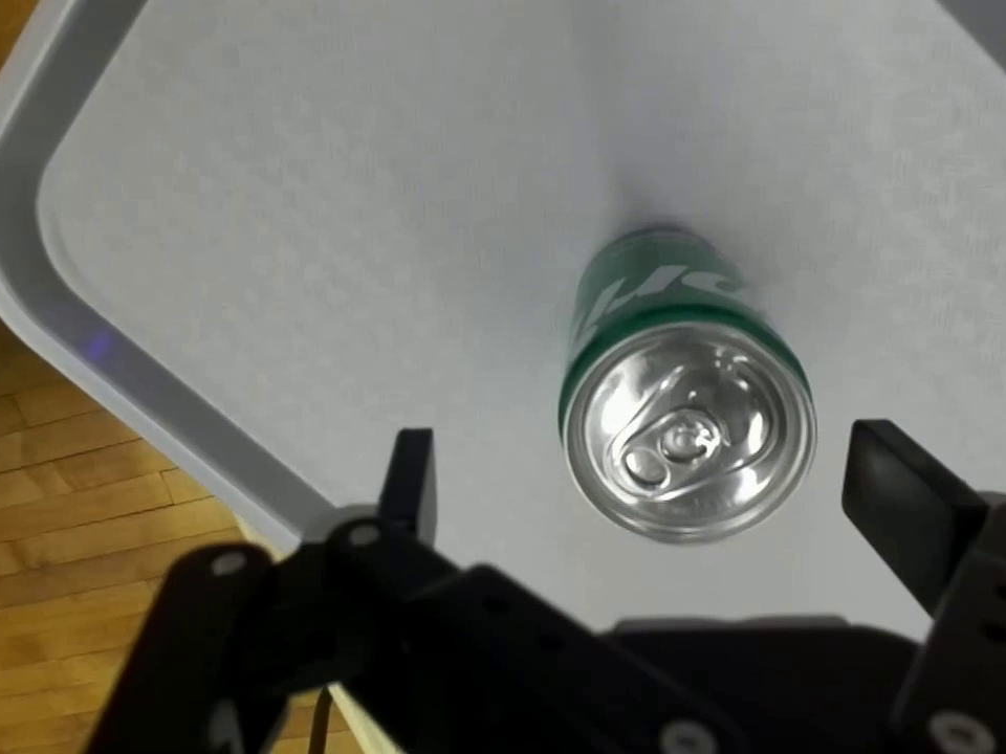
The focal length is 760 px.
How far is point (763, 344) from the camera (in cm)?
15.9
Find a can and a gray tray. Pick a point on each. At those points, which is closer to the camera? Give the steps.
Can: at (687, 415), depth ≈ 16.5 cm
Gray tray: at (297, 192), depth ≈ 26.7 cm
Compare the depths: 16.5 < 26.7
Closer to the camera: can
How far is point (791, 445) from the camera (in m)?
0.165
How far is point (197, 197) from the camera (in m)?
0.273
